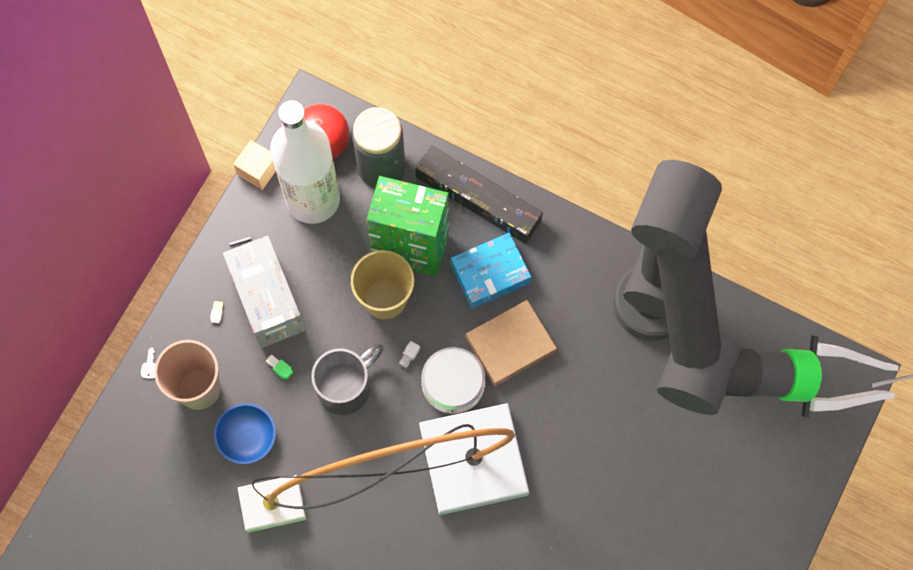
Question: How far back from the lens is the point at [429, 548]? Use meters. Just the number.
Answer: 1.99

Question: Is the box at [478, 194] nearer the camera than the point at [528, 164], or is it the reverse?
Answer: box at [478, 194]

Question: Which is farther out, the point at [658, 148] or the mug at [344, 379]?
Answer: point at [658, 148]

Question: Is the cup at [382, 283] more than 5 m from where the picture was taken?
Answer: No.

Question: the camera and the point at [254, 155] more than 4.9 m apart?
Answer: No.

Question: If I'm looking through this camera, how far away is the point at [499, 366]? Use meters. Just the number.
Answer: 2.04

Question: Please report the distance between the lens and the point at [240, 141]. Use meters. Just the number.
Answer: 3.00

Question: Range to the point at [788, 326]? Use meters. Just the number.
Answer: 2.08

